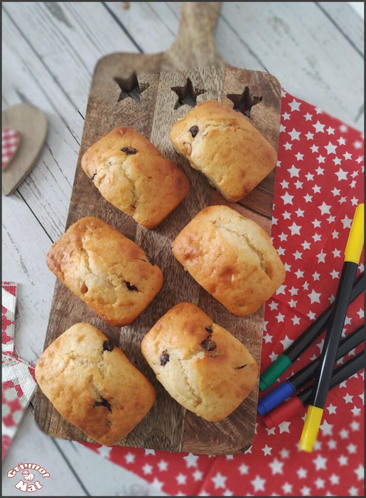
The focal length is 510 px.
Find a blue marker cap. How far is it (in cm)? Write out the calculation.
Pixel: (275, 397)
Opposite edges: (258, 411), (291, 384)
Size in the image = √((291 − 258)² + (411 − 384)²) = 43 px
Physical size ≈ 3.1 cm
Distance = focal length × physical size ÷ size in the image = 510 × 3.1 ÷ 43 = 36.8 cm
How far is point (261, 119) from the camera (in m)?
0.39
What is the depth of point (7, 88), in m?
0.25
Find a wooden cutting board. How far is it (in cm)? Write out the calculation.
Pixel: (157, 246)
Opposite edges: (154, 446), (183, 69)
Size in the image = √((183 − 154)² + (446 − 69)²) = 378 px
Physical size ≈ 27.7 cm
Distance = focal length × physical size ÷ size in the image = 510 × 27.7 ÷ 378 = 37.4 cm
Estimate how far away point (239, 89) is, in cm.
38.5
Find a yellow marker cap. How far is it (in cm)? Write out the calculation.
Pixel: (310, 428)
Opposite edges: (305, 451), (316, 406)
Size in the image = √((316 − 305)² + (451 − 406)²) = 46 px
Physical size ≈ 3.2 cm
Distance = focal length × physical size ÷ size in the image = 510 × 3.2 ÷ 46 = 35.5 cm
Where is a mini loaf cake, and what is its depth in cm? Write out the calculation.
Pixel: (94, 384)
Opposite edges: (53, 342), (134, 427)
Size in the image = √((134 − 53)² + (427 − 342)²) = 117 px
Physical size ≈ 7.8 cm
Distance = focal length × physical size ÷ size in the image = 510 × 7.8 ÷ 117 = 34.0 cm
